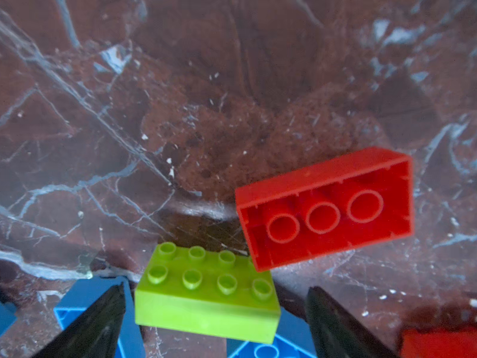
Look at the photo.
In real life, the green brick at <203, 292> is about 6.4cm long.
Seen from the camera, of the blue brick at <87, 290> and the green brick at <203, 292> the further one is the blue brick.
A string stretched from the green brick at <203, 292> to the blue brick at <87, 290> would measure 7.1cm.
